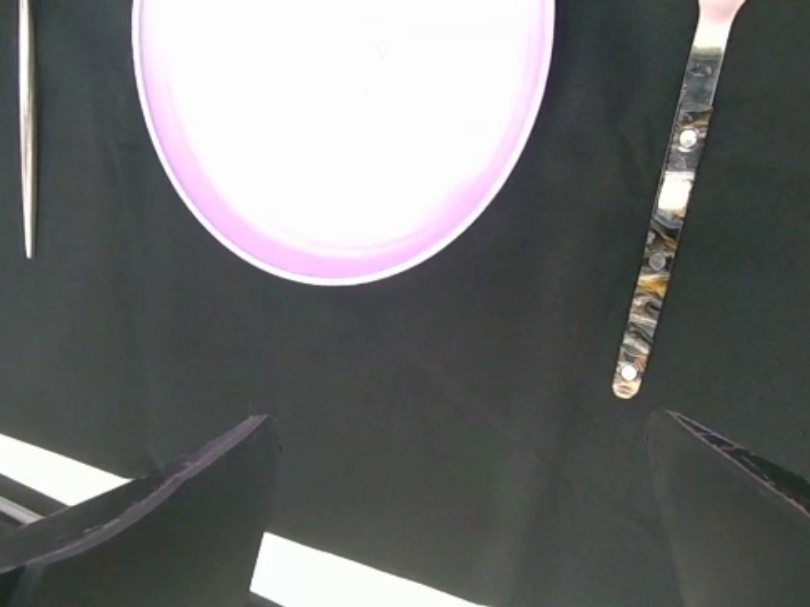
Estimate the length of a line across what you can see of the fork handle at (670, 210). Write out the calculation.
Physical size ≈ 14.9 cm
Edge pixels: (626, 397), (714, 26)
Apparent size = sqrt((714 - 626)^2 + (397 - 26)^2) = 381 px
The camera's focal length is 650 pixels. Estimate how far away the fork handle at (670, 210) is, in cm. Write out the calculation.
Distance = focal length * physical size / apparent size = 650 * 14.9 / 381 = 25.4 cm
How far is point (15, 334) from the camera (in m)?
0.430
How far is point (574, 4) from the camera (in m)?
0.259
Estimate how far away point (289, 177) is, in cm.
31.5
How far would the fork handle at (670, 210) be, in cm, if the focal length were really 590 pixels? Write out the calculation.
Distance = focal length * physical size / apparent size = 590 * 14.9 / 381 = 23.1 cm
